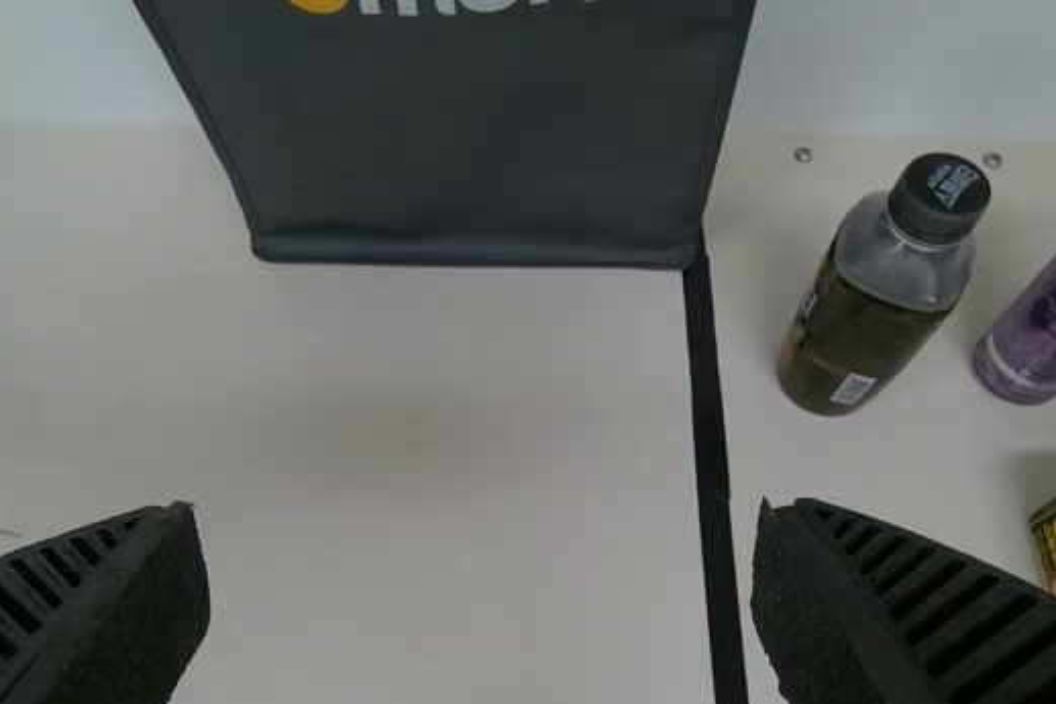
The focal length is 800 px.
The bottle at x=895, y=268 is approximately 6.5cm in width.
The distance between the lens and the bottle at x=895, y=268 is 38.2cm.
